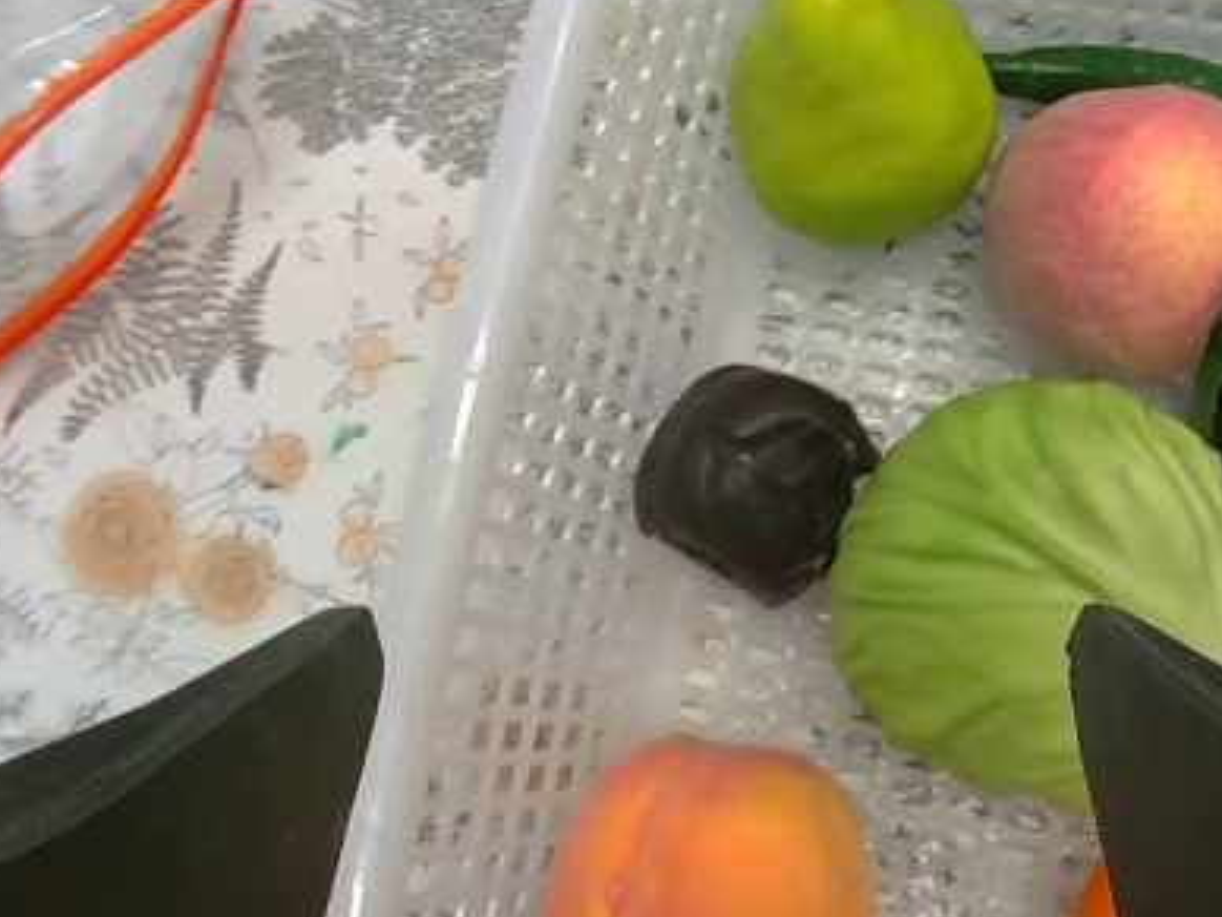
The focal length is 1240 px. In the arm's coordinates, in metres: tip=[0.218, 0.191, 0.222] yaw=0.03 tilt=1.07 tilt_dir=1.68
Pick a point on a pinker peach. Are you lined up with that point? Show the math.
Pinker peach: at (1138, 228)
Where the gripper would land if lowered straight down: (839, 680)
Error right in the image ~ 0.075 m
Error up in the image ~ 0.098 m
Image right, in the arm's axes = (cos(yaw), sin(yaw)) = (cos(0.03), sin(0.03)) = (1.000, 0.030)
Image up, in the arm's axes = (-sin(yaw), cos(yaw)) = (-0.030, 1.000)
Move = error right * image right + error up * image up = 0.075 * (1.000, 0.030) + 0.098 * (-0.030, 1.000) = (0.072, 0.100) m
Goal = tip + move = (0.218, 0.191) + (0.072, 0.100) = (0.290, 0.291) m
Distance to move = sqrt(0.072**2 + 0.100**2) = 0.123 m
Lined up (within 0.02 m)? 0.123 >= 0.02, so no
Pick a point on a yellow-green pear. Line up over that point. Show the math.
Yellow-green pear: at (858, 92)
Where the gripper would land if lowered straight down: (839, 680)
Error right in the image ~ 0.012 m
Error up in the image ~ 0.137 m
Image right, in the arm's axes = (cos(yaw), sin(yaw)) = (cos(0.03), sin(0.03)) = (1.000, 0.030)
Image up, in the arm's axes = (-sin(yaw), cos(yaw)) = (-0.030, 1.000)
Move = error right * image right + error up * image up = 0.012 * (1.000, 0.030) + 0.137 * (-0.030, 1.000) = (0.008, 0.137) m
Goal = tip + move = (0.218, 0.191) + (0.008, 0.137) = (0.226, 0.328) m
Distance to move = sqrt(0.008**2 + 0.137**2) = 0.137 m
Already lined up (within 0.02 m)? 0.137 >= 0.02, so no
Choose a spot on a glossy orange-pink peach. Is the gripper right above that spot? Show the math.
Glossy orange-pink peach: at (707, 899)
Where the gripper would land if lowered straight down: (839, 680)
Error right in the image ~ -0.022 m
Error up in the image ~ -0.048 m
Image right, in the arm's axes = (cos(yaw), sin(yaw)) = (cos(0.03), sin(0.03)) = (1.000, 0.030)
Image up, in the arm's axes = (-sin(yaw), cos(yaw)) = (-0.030, 1.000)
Move = error right * image right + error up * image up = -0.022 * (1.000, 0.030) + (-0.048) * (-0.030, 1.000) = (-0.021, -0.049) m
Goal = tip + move = (0.218, 0.191) + (-0.021, -0.049) = (0.197, 0.142) m
Distance to move = sqrt((-0.021)**2 + (-0.049)**2) = 0.053 m
Lined up (within 0.02 m)? 0.053 >= 0.02, so no
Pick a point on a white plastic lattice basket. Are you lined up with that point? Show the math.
White plastic lattice basket: at (514, 338)
Where the gripper would land if lowered straight down: (839, 680)
Error right in the image ~ -0.064 m
Error up in the image ~ 0.073 m
Image right, in the arm's axes = (cos(yaw), sin(yaw)) = (cos(0.03), sin(0.03)) = (1.000, 0.030)
Image up, in the arm's axes = (-sin(yaw), cos(yaw)) = (-0.030, 1.000)
Move = error right * image right + error up * image up = -0.064 * (1.000, 0.030) + 0.073 * (-0.030, 1.000) = (-0.066, 0.071) m
Goal = tip + move = (0.218, 0.191) + (-0.066, 0.071) = (0.152, 0.262) m
Distance to move = sqrt((-0.066)**2 + 0.071**2) = 0.097 m
Lined up (within 0.02 m)? 0.097 >= 0.02, so no
